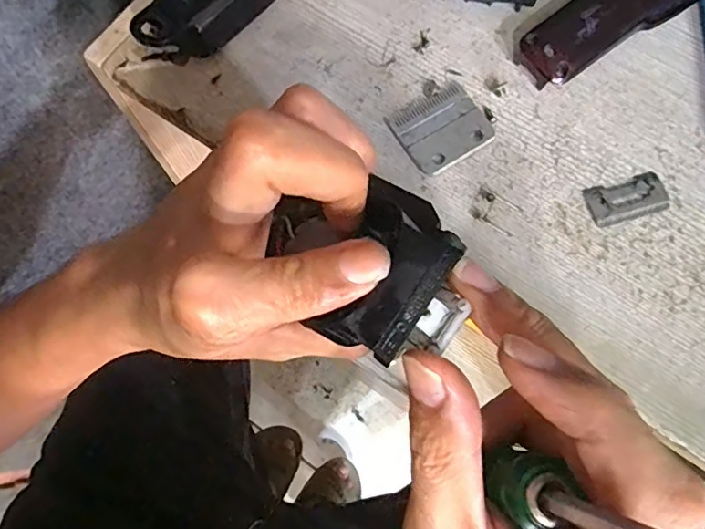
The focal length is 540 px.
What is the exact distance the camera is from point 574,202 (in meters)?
0.282

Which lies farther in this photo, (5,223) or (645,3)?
(5,223)

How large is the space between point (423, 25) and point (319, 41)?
0.060 metres

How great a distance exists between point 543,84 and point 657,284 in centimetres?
12.2

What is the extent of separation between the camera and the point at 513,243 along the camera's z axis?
0.277 metres

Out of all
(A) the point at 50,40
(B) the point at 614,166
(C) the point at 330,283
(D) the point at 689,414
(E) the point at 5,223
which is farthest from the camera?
(E) the point at 5,223

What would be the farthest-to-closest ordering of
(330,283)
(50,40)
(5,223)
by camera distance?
(5,223), (50,40), (330,283)

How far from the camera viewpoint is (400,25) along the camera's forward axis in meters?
0.311

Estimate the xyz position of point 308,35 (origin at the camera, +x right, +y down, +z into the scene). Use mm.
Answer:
(-25, -131, 310)

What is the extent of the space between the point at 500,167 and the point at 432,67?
2.74 inches

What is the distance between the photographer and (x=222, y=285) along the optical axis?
12.9 centimetres

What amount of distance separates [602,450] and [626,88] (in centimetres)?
24.5

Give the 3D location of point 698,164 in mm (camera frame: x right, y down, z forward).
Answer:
(183, -53, 288)

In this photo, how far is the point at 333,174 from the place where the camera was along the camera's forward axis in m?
0.148

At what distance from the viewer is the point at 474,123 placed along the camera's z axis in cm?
29.2

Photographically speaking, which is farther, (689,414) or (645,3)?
(645,3)

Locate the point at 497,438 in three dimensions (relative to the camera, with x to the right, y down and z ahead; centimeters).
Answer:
(5.0, 6.0, 18.7)

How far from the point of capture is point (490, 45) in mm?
308

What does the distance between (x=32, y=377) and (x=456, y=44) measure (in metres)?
0.285

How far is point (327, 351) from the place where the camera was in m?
0.204

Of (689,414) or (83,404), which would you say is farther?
(83,404)

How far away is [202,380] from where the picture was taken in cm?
61.9

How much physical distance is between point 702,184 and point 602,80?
77 mm
